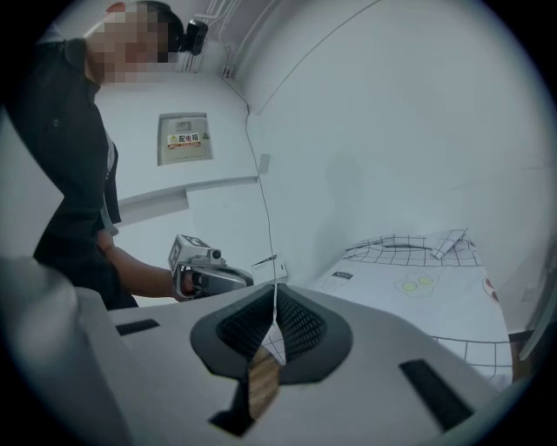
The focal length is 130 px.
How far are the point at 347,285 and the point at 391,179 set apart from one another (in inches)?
21.71

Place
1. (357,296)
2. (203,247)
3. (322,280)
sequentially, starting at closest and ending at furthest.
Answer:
(203,247) < (357,296) < (322,280)

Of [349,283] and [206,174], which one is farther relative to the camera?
[206,174]

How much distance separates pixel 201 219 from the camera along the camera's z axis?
96.7 centimetres

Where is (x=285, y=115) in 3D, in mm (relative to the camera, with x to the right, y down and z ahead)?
(43, -872, 906)

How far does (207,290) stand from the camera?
169 mm

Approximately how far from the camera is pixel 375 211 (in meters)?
0.628

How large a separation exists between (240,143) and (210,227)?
33.60 inches

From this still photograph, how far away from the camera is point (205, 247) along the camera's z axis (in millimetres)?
248

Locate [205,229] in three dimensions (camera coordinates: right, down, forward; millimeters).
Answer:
(-596, 60, 982)

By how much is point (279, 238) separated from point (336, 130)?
3.271 feet

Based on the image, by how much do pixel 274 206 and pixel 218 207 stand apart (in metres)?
0.511

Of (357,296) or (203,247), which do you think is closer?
(203,247)

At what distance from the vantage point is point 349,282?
0.436m

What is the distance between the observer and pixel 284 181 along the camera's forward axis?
3.600 feet

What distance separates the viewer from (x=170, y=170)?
0.805 m

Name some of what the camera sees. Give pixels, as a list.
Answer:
- tablecloth (414, 293)

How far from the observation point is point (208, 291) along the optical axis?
169mm
